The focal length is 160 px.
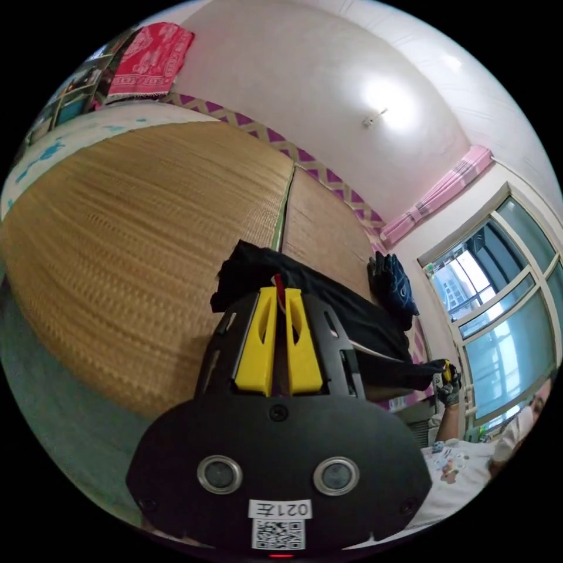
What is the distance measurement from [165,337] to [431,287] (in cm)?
202.4

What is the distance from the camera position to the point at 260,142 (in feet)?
4.25

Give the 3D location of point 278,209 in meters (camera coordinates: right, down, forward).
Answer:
(-0.025, -0.321, 0.650)

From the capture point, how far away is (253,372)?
65 millimetres

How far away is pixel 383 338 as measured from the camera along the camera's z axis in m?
0.63

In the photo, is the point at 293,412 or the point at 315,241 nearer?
the point at 293,412

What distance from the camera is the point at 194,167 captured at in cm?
48.5

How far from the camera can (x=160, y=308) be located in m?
0.24

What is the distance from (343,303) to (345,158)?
71.75 inches

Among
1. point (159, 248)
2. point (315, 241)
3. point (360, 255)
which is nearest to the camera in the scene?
point (159, 248)

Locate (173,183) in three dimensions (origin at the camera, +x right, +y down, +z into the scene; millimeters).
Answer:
(-344, -317, 384)

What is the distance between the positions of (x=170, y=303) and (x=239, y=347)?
0.25m

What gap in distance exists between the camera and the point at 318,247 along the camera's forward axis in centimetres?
69.4

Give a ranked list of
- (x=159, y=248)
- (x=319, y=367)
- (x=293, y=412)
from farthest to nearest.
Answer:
(x=159, y=248) > (x=319, y=367) > (x=293, y=412)

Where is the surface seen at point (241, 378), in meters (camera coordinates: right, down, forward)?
(-0.018, 0.039, 0.062)

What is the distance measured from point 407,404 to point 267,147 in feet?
7.26

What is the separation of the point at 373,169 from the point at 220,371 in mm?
2286

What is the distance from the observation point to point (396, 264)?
776 millimetres

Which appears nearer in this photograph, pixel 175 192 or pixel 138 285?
pixel 138 285

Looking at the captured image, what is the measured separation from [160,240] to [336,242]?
2.658ft

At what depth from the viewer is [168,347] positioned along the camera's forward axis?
0.703ft

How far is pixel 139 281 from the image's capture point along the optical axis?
231 mm
